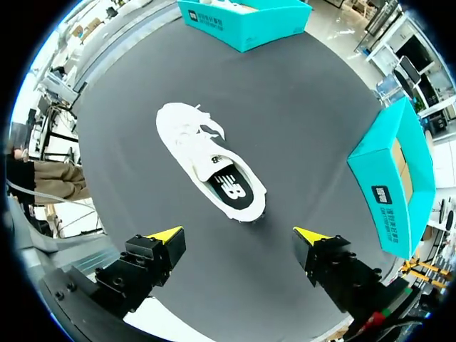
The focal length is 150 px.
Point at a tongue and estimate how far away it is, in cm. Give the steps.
Location: (206, 167)
Edge pixels: (196, 174), (223, 156)
Span in pixels = sqrt((223 - 196)^2 + (174 - 156)^2) = 32 px
True span: about 4.7 cm
Depth = focal length * true span / span in pixels = 150 * 4.7 / 32 = 22.0 cm
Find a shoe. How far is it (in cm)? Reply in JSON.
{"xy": [194, 138], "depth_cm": 22.9}
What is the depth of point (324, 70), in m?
0.313
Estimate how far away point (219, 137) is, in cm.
25.3
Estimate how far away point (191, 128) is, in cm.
23.7
